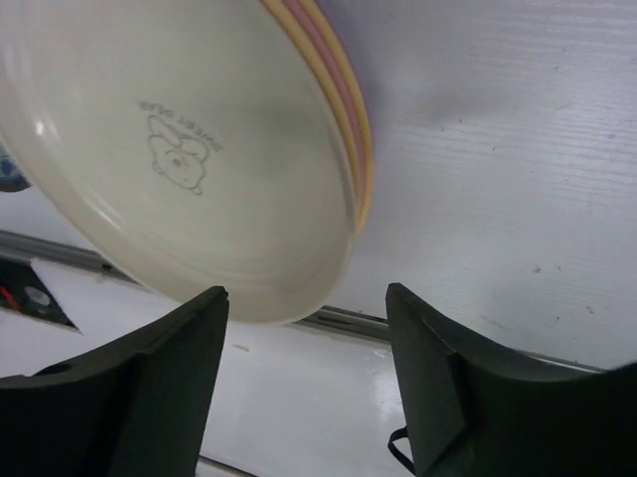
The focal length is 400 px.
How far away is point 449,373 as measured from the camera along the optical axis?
7.8 centimetres

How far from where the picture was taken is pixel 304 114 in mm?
160

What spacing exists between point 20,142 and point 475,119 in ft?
0.774

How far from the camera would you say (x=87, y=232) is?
0.237m

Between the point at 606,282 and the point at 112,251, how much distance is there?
0.286 metres

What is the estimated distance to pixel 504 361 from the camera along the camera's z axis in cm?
7.4

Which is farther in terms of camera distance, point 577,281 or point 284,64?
point 577,281

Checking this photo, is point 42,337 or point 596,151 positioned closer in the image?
point 596,151

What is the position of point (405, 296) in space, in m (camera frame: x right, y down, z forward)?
(0.027, 0.017, 0.124)

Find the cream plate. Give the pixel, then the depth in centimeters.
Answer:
[179,149], 19.5 centimeters

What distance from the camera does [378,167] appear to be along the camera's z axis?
0.678 ft

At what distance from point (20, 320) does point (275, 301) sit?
1.598 feet

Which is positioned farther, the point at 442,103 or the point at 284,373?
the point at 284,373

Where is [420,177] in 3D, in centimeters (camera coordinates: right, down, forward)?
(5.1, -3.3, 20.2)

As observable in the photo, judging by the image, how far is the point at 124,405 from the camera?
2.84 inches

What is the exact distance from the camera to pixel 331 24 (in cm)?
16.7

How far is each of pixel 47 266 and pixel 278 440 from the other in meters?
0.340

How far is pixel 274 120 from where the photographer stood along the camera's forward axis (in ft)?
0.549
